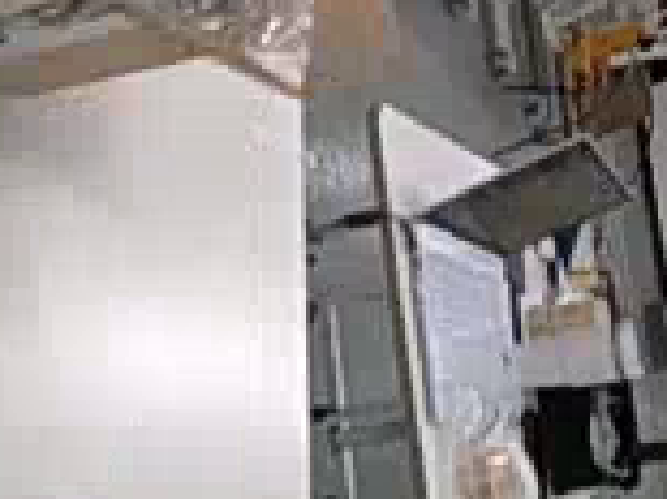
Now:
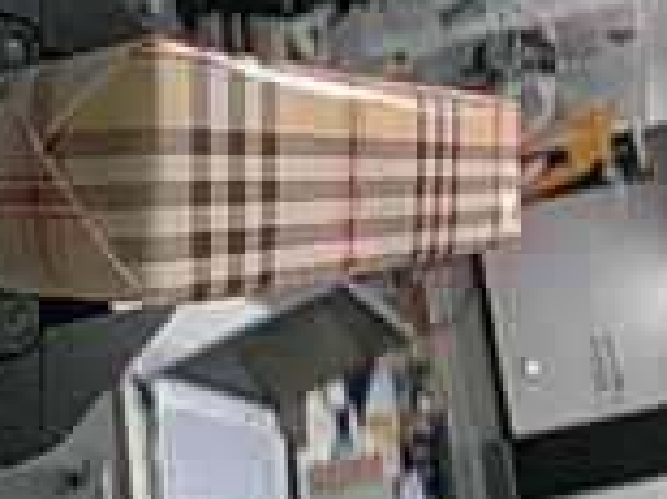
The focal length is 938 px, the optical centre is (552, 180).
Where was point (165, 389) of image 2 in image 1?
[423, 231]
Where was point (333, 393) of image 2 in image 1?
[545, 246]
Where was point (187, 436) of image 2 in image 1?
[439, 274]
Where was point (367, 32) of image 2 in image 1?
out of view
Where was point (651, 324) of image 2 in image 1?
out of view
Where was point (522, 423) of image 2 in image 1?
out of view
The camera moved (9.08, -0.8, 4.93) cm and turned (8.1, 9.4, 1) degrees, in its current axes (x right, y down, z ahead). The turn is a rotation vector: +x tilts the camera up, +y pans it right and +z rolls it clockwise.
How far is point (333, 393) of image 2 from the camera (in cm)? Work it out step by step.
In image 1: (545, 246)
Lens distortion: small
Without the rotation = (545, 246) rotated by (-8.1, -9.4, -1) degrees = (390, 385)
Parallax in x = 390 - 333 = 57 px
Pixels from centre = 390 - 552 = -162 px
Depth = (focal length * move right - pixels from centre * move ahead) / parallax = (938 * 9.08 - (-162) * 4.93) / 57 = (8517.04 - (-798.66)) / 57 = 9315.7 / 57 = 163.4 cm
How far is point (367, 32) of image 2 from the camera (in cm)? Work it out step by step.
In image 1: out of view, so can't triangulate
Depth ~ 512.0 cm
